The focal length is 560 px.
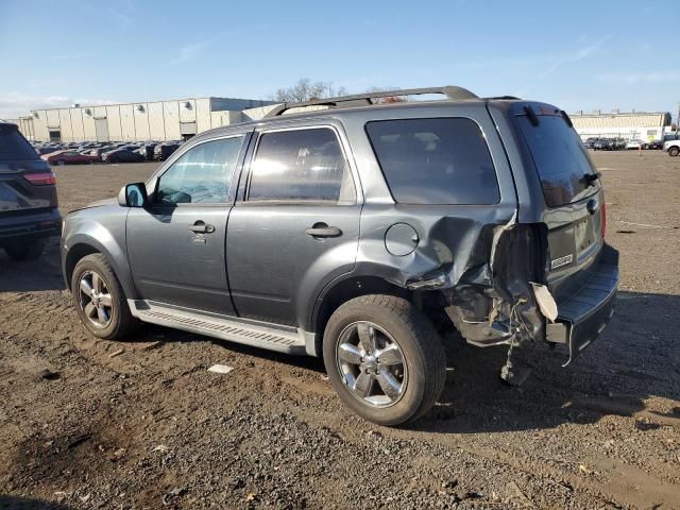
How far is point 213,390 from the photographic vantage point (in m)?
3.95

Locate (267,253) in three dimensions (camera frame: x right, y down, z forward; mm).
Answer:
(-493, -11, 3762)

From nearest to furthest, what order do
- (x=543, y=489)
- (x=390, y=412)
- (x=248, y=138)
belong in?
(x=543, y=489), (x=390, y=412), (x=248, y=138)

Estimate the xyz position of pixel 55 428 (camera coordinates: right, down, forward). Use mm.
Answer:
(-1758, 1075, 3438)

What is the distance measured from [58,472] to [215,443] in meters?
0.82

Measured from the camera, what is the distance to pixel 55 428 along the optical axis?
3438mm

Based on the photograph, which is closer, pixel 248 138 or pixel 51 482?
pixel 51 482

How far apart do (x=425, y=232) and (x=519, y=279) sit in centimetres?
58

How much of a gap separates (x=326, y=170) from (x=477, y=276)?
1234 millimetres

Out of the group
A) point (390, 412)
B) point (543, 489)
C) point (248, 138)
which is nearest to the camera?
point (543, 489)

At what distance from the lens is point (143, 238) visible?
14.8 feet

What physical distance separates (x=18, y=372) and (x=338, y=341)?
265 centimetres

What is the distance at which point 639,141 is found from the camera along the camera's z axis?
207 ft

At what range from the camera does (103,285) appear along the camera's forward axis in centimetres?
495

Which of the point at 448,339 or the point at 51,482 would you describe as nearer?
the point at 51,482

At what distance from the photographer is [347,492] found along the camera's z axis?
276 centimetres

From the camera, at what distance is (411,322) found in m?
3.19

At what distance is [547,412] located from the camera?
11.6 ft

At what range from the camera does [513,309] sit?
3.05 metres

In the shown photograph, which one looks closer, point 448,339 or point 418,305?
point 418,305

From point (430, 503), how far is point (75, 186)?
72.7 ft

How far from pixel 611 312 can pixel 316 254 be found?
2.01m

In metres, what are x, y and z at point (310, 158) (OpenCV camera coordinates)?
(-0.20, -0.65, 3.74)
